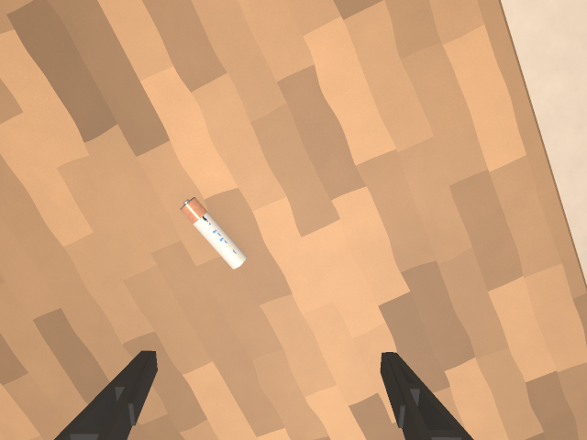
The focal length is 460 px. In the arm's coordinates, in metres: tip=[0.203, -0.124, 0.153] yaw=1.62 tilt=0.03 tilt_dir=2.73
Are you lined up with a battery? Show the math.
Battery: pixel (213, 233)
Where the gripper would land: (270, 264)
Gap right in the picture ≈ -0.030 m
Gap up in the picture ≈ 0.022 m
Picture right, in the arm's axes = (cos(yaw), sin(yaw)) = (cos(1.62), sin(1.62)) = (-0.049, 0.999)
Picture up, in the arm's axes = (-sin(yaw), cos(yaw)) = (-0.999, -0.049)
Move = gap right · picture right + gap up · picture up = -0.030 · (-0.049, 0.999) + 0.022 · (-0.999, -0.049) = (-0.021, -0.031) m
New position = tip + move = (0.203, -0.124) + (-0.021, -0.031) = (0.182, -0.155) m
Length of the move = √((-0.021)² + (-0.031)²) = 0.037 m
Lined up (within 0.02 m)? 0.037 ≥ 0.02, so no
